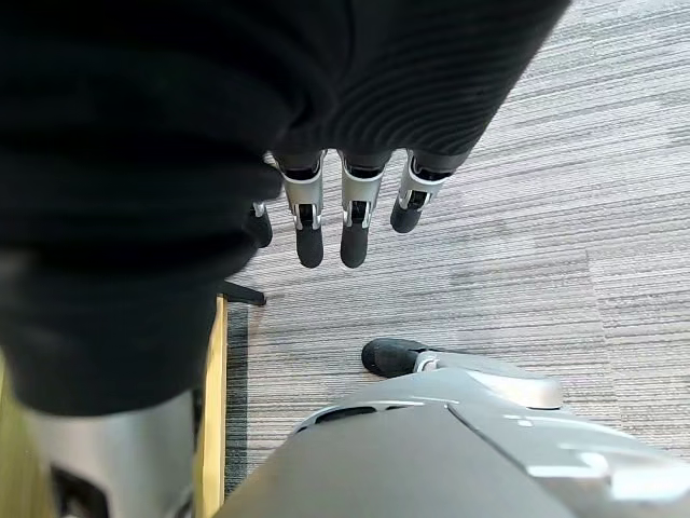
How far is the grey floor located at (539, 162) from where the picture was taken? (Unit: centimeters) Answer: 52.4 cm, roughly.
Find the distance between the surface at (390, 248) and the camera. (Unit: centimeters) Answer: 57.6 cm.
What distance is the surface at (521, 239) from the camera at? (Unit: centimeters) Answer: Close to 51.2 cm.
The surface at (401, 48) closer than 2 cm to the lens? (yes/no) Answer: no
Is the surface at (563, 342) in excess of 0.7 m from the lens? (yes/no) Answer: no
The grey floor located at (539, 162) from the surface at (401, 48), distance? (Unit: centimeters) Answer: 59.0 cm or so.
